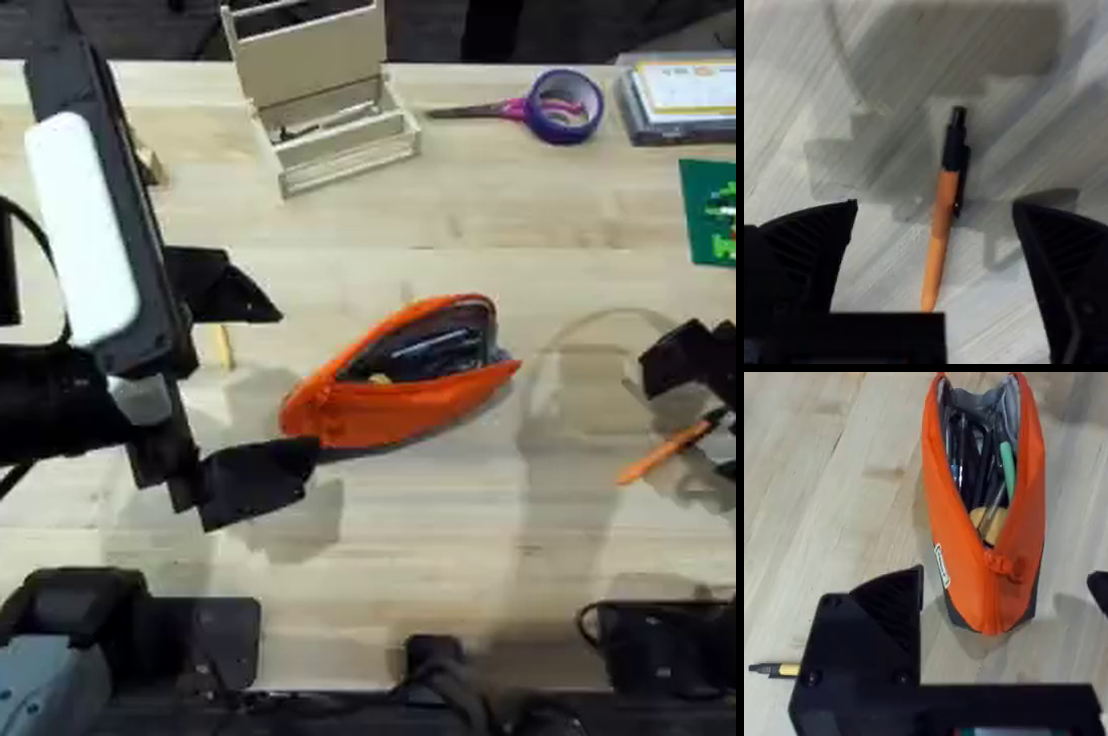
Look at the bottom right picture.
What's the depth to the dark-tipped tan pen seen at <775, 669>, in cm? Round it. 36
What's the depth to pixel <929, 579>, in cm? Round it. 36
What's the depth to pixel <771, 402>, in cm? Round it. 45
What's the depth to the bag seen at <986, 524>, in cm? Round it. 32
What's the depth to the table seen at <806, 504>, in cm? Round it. 41
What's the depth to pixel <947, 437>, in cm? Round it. 36
